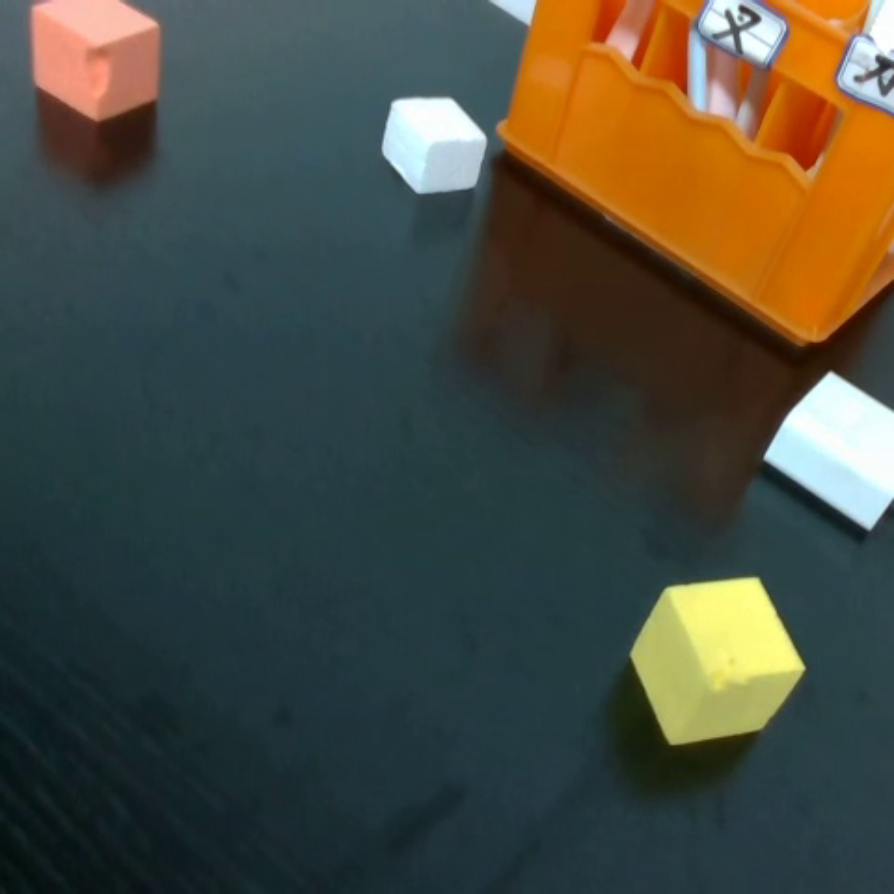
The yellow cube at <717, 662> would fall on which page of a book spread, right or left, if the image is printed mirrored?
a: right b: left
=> b
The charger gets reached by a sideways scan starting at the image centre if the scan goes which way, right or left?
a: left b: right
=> b
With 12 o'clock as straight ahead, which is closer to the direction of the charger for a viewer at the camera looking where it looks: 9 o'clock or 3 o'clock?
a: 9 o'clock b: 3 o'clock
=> b
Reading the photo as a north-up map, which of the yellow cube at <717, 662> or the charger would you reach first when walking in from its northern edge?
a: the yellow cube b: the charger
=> b
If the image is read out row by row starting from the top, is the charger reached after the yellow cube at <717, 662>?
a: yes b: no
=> b
